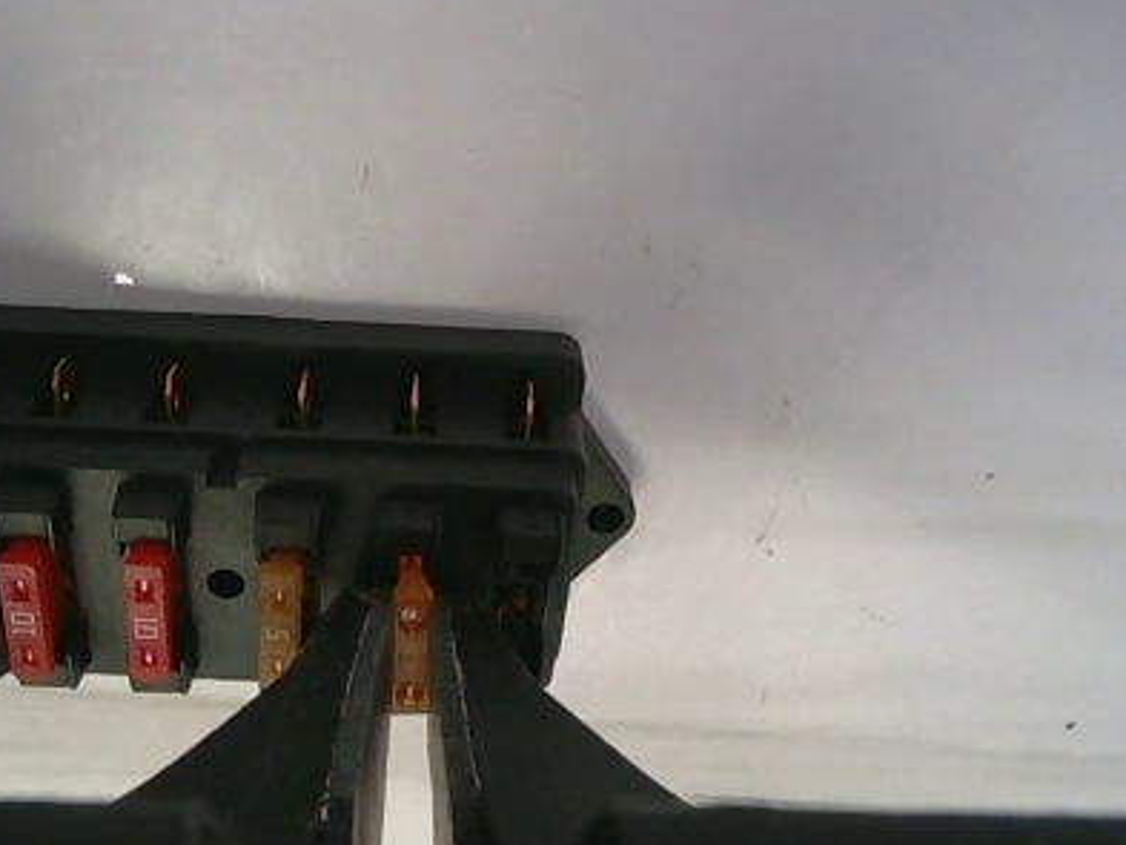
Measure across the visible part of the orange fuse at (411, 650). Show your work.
Physical span: about 2.1 cm
Endpoints: (410, 712), (415, 557)
Span in the image = sqrt((415 - 410)^2 + (712 - 557)^2) = 155 px
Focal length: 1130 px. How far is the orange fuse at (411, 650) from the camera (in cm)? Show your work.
Distance = focal length * physical span / span in the image = 1130 * 2.1 / 155 = 15.3 cm
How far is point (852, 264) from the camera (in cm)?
15.3
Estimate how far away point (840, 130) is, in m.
0.143
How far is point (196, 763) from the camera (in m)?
0.087
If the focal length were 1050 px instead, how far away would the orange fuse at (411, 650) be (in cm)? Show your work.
Distance = focal length * physical span / span in the image = 1050 * 2.1 / 155 = 14.2 cm
